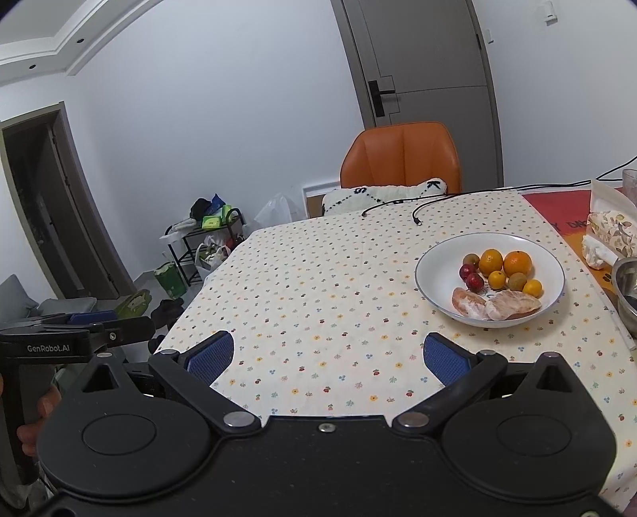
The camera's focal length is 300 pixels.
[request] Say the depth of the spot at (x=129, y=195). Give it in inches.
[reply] It's 86.6 in away.
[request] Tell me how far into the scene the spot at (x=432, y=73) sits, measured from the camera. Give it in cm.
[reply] About 147.0 cm from the camera.
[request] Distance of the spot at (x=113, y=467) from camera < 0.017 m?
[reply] no
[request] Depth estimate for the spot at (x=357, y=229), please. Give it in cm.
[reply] 65.1 cm from the camera.
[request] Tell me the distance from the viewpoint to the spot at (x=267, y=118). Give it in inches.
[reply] Roughly 70.1 in.
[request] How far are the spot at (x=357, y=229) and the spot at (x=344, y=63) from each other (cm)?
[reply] That's roughly 145.3 cm.
